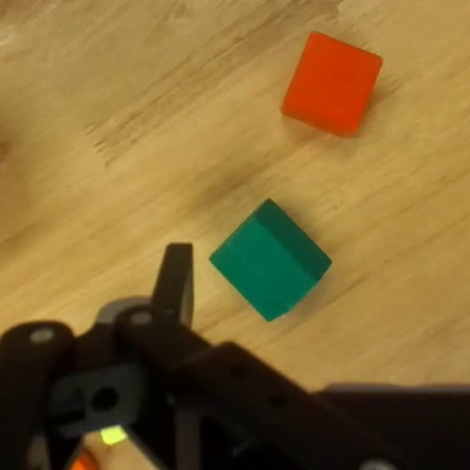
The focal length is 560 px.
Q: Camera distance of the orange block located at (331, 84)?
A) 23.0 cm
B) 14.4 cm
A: A) 23.0 cm
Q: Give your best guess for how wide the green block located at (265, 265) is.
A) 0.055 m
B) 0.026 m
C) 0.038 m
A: C) 0.038 m
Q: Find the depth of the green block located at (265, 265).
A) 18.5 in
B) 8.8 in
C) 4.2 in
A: B) 8.8 in
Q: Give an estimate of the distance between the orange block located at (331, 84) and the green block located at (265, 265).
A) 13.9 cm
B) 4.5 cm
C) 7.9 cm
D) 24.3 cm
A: C) 7.9 cm
